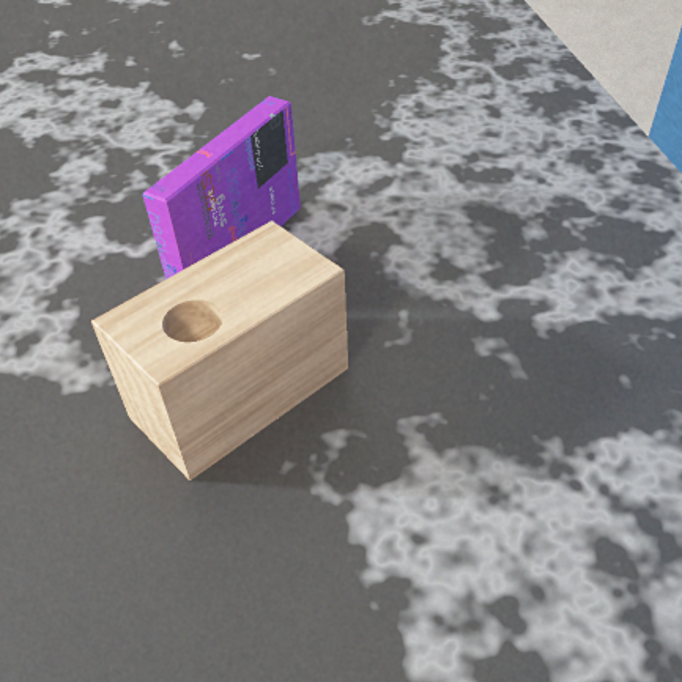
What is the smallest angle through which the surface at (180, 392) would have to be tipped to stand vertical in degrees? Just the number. 0
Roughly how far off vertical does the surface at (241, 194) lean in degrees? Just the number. 0
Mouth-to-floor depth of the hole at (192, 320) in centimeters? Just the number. 1
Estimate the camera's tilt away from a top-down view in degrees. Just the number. 44
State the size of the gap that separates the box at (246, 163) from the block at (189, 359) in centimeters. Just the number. 3
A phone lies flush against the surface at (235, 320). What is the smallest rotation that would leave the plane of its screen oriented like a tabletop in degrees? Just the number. 0
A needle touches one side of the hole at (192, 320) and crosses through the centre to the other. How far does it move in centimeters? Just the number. 2
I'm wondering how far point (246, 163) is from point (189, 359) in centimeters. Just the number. 11
